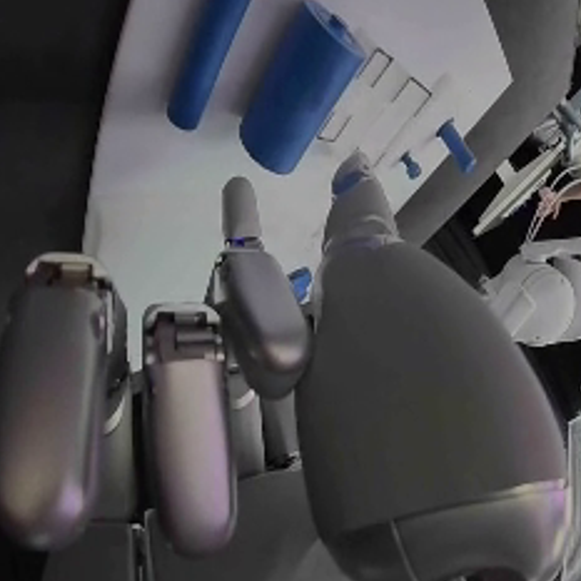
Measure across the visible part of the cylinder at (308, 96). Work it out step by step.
Actual size ≈ 2.9 cm
Endpoints: (268, 70), (331, 111)
Size in pixels = √((331 − 268)² + (111 − 70)²) = 75 px
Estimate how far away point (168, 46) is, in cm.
10.5
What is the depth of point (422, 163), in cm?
35.1
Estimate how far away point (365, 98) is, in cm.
18.3
